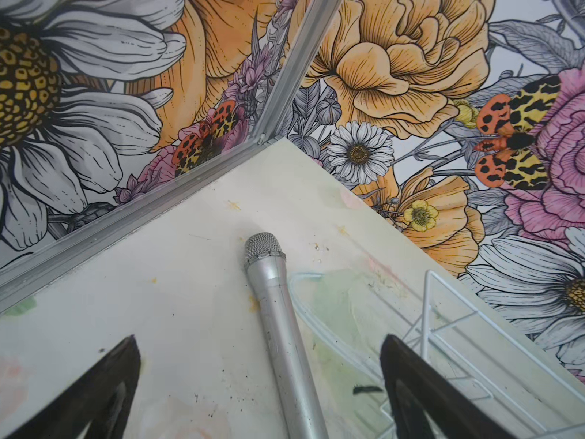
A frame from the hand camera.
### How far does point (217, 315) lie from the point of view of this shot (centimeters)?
It's 24.8 centimeters away.

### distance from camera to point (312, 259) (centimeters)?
It's roughly 36.6 centimeters from the lens.

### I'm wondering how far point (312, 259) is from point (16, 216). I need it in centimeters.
32.9 centimeters or so.

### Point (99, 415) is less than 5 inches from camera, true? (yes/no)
yes

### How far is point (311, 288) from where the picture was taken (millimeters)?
I'd estimate 334 millimeters.

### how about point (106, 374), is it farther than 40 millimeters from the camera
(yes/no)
yes

